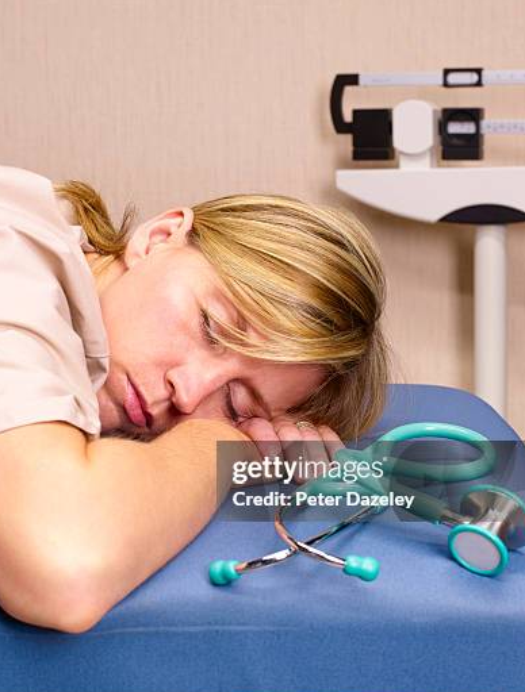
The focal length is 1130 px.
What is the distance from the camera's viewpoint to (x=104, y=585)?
74 cm

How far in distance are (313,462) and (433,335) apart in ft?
3.09

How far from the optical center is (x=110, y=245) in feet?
4.08

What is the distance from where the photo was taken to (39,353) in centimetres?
85

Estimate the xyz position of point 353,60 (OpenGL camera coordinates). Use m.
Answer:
(0.15, 0.48, -1.90)

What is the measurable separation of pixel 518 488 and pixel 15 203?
531 millimetres

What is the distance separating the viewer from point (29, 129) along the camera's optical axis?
1.95 metres

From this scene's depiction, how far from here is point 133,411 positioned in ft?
3.56

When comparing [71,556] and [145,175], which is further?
[145,175]

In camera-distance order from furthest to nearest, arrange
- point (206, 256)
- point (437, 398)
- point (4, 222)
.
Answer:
point (437, 398) → point (206, 256) → point (4, 222)

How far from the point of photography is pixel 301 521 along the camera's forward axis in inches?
37.2

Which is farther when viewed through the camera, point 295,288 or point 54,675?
point 295,288

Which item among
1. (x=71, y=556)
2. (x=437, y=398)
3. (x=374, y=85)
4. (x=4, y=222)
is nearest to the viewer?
(x=71, y=556)

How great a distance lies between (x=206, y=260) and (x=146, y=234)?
4.5 inches

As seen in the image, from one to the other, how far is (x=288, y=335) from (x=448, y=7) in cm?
102

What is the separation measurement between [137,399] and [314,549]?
33 centimetres

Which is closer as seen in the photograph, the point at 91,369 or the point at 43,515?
the point at 43,515

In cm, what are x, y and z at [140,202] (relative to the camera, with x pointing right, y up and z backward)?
(-21, 25, -195)

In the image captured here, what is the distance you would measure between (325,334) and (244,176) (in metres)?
0.89

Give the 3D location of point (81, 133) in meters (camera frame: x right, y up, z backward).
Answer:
(-0.31, 0.37, -1.95)

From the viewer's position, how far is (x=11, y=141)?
6.43ft

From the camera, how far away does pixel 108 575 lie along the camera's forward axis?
739 millimetres

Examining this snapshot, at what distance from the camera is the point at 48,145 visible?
6.42 feet
